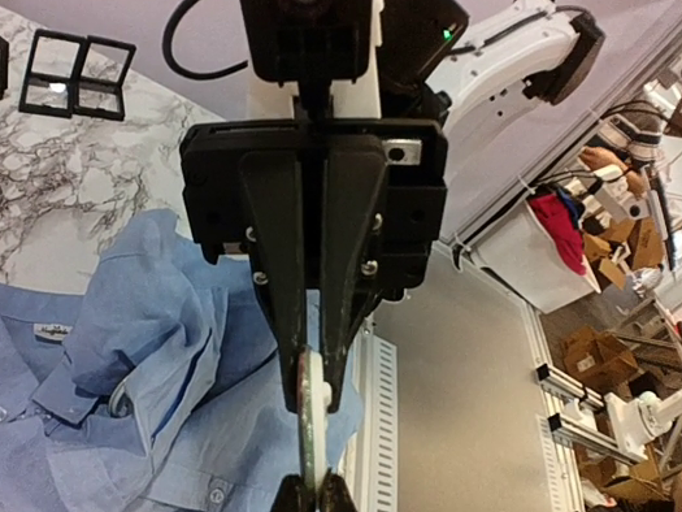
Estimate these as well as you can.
(1) Check which of the spot at [461, 65] and the spot at [451, 235] is farther from the camera.
Solution: The spot at [451, 235]
(2) What's the z-distance of the spot at [60, 11] from the camera?
Solution: 57.4 cm
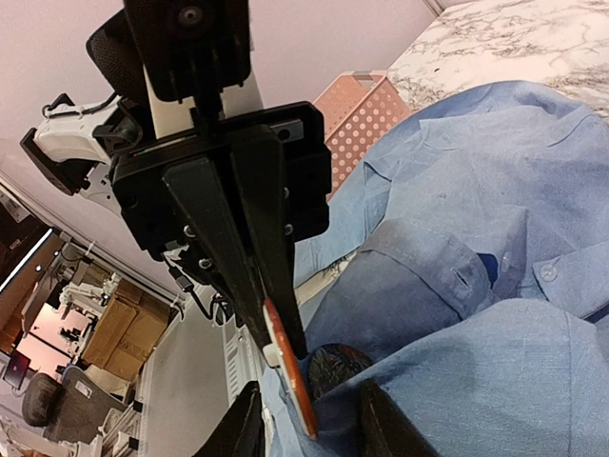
(3) Check which of the spot at [534, 112] and the spot at [312, 91] is farther from the camera.
Solution: The spot at [312, 91]
(4) What's the z-distance of the spot at [450, 136] from the camera?
Solution: 32.3 cm
